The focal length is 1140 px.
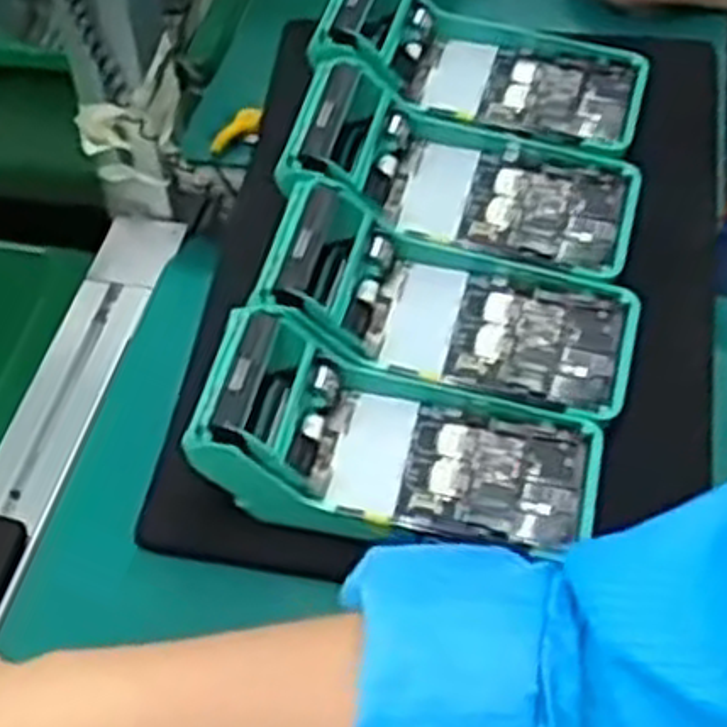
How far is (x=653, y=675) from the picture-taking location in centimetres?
32.8

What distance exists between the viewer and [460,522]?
0.488m

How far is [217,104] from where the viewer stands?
687 mm

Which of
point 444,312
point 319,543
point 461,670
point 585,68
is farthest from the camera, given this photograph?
point 585,68

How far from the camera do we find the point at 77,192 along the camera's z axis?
69.3 centimetres

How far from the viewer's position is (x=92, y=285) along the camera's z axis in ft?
2.041

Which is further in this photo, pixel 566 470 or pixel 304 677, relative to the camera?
pixel 566 470

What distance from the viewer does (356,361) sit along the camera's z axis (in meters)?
0.520

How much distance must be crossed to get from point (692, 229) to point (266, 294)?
0.212 metres

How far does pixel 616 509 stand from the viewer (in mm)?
490

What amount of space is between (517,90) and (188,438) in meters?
0.272

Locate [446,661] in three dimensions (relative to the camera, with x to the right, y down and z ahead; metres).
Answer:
(0.027, 0.097, 0.375)

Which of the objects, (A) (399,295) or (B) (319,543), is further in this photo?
(A) (399,295)

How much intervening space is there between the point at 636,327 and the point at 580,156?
101 millimetres

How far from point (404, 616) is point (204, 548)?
5.79 inches

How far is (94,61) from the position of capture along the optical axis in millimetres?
565

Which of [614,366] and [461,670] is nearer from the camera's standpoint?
[461,670]

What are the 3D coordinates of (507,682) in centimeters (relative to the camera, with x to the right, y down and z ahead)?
(4.6, 10.3, 37.4)

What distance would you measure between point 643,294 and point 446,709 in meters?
0.248

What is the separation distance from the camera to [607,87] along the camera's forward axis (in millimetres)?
608

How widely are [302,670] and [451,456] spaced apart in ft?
0.459

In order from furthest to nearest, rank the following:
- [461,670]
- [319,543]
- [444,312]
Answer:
[444,312]
[319,543]
[461,670]

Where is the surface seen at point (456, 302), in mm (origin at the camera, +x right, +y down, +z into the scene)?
(45, -29, 555)
